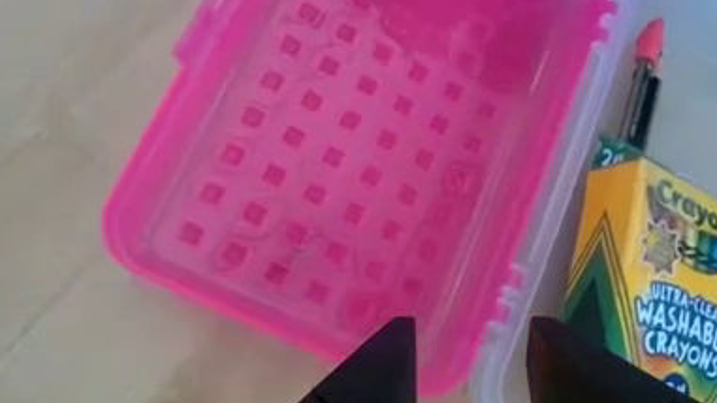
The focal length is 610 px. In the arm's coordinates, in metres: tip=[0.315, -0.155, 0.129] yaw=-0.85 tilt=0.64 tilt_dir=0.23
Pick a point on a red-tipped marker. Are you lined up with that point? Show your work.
Red-tipped marker: pixel (644, 70)
Going straight down, the gripper lands at: (325, 362)
Offset right in the image ≈ 0.143 m
Offset up in the image ≈ 0.134 m
Image right, in the arm's axes = (cos(yaw), sin(yaw)) = (cos(-0.85), sin(-0.85)) = (0.660, -0.751)
Image up, in the arm's axes = (-sin(yaw), cos(yaw)) = (0.751, 0.660)
Move = offset right × image right + offset up × image up = 0.143 × (0.660, -0.751) + 0.134 × (0.751, 0.660) = (0.195, -0.019) m
Target = tip + move = (0.315, -0.155) + (0.195, -0.019) = (0.510, -0.174) m
Distance to move = √(0.195² + (-0.019)²) = 0.196 m
Lined up (within 0.02 m)? 0.196 ≥ 0.02, so no
